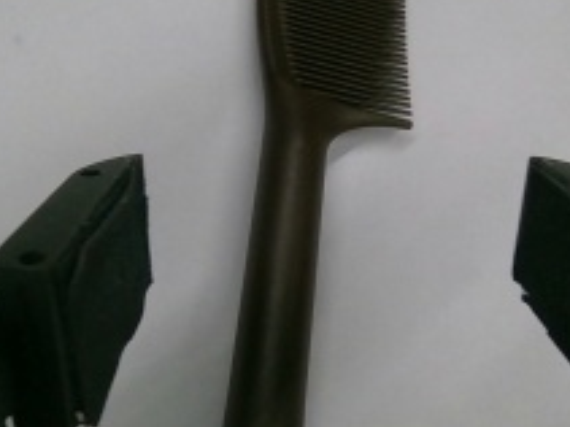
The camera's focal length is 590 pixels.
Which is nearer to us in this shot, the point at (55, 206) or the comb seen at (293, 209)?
It looks like the point at (55, 206) is nearer.
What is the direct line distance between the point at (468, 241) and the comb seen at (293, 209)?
Looks like 5.9 centimeters.
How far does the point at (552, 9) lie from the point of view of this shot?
It's 21.3 centimeters away.
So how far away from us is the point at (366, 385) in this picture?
Roughly 16.0 centimeters.
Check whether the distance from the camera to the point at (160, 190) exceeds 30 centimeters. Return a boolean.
False
